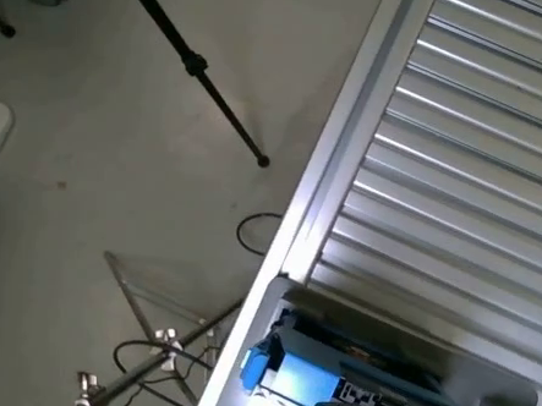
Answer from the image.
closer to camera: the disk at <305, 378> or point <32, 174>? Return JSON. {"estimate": "disk at <305, 378>"}
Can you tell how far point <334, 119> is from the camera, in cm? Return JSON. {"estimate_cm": 37.1}
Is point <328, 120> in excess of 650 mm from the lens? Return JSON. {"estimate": false}
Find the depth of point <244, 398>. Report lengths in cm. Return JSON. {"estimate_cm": 35.1}
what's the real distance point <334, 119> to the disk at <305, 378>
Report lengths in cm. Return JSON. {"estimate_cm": 22.1}
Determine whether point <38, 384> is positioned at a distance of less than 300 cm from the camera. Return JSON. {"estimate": true}
